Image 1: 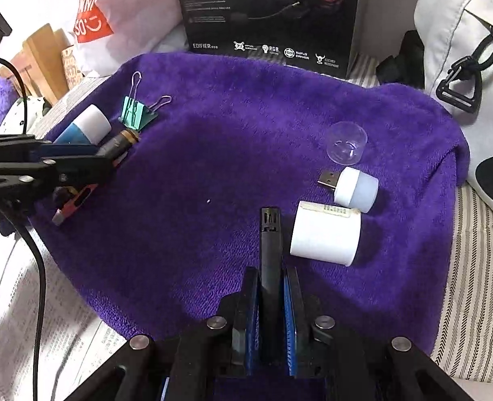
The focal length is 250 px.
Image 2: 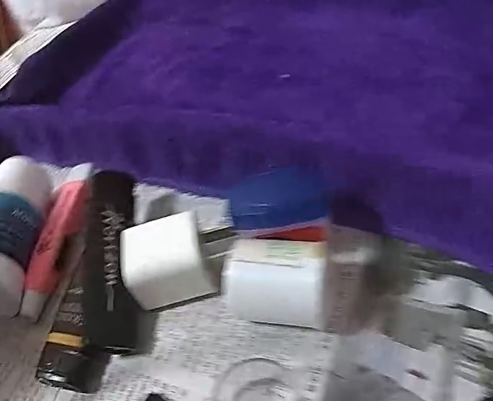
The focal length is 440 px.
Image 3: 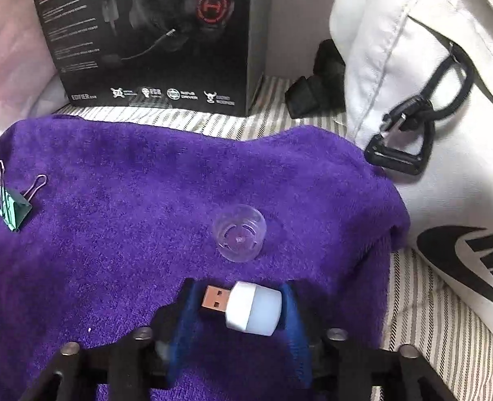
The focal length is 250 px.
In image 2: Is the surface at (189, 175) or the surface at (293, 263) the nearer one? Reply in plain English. Pretty sure it's the surface at (293, 263).
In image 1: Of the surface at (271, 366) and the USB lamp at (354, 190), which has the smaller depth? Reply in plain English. The nearer one is the surface at (271, 366).
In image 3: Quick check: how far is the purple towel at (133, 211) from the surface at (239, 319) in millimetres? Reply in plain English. About 94 millimeters, straight-line.
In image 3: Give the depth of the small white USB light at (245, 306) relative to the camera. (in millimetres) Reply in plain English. The small white USB light at (245, 306) sits about 98 millimeters away.
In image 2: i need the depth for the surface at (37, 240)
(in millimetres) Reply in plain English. Roughly 193 millimeters from the viewpoint.
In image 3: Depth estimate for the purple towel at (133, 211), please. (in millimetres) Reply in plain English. Depth: 145 millimeters.
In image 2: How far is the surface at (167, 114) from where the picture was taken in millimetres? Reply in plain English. It's about 186 millimeters away.
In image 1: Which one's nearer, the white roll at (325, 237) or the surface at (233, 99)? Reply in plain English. It's the white roll at (325, 237).
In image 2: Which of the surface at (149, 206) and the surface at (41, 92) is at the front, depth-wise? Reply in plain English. The surface at (149, 206), it seems.
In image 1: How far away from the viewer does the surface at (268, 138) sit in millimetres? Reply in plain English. 180 millimeters.
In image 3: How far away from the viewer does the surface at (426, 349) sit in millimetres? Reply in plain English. Looks like 104 millimeters.
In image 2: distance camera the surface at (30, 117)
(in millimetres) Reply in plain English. Close to 230 millimeters.
